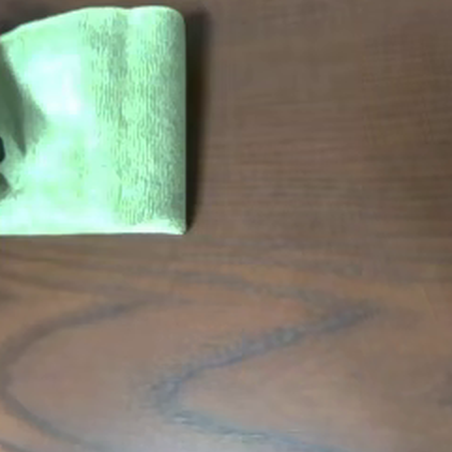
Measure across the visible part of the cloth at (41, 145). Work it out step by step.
Real size ~ 10.7 cm
Opposite edges: (41, 21), (41, 233)
Size in pixels = 233 - 21 = 212 px
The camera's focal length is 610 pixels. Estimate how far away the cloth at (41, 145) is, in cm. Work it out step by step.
Depth = focal length * real size / size in pixels = 610 * 10.7 / 212 = 30.8 cm
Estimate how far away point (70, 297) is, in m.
0.316
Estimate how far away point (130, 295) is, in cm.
30.4
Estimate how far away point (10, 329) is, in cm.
32.3
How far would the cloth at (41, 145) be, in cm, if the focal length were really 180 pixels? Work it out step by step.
Depth = focal length * real size / size in pixels = 180 * 10.7 / 212 = 9.1 cm
